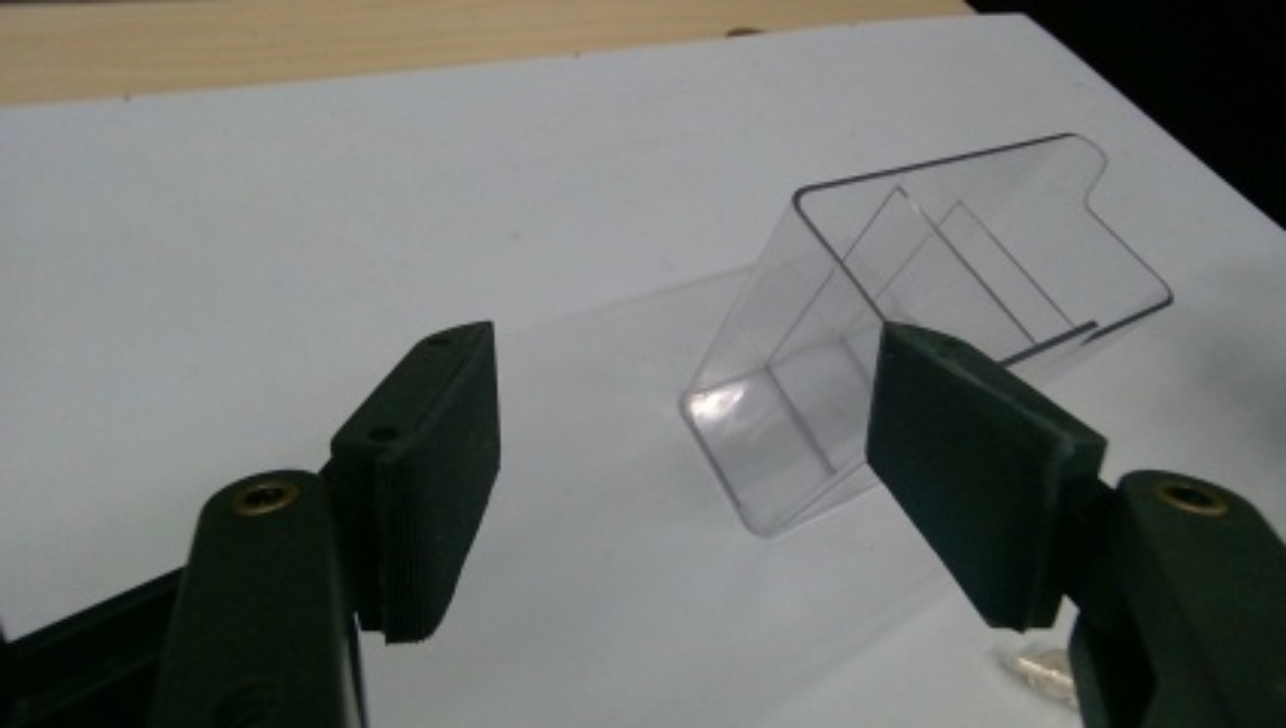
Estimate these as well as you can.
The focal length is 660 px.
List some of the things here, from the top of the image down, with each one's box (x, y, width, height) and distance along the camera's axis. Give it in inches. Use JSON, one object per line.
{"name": "clear plastic container", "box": [682, 136, 489, 401], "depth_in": 8.1}
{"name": "small silver metallic object", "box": [1001, 646, 76, 61], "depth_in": 8.6}

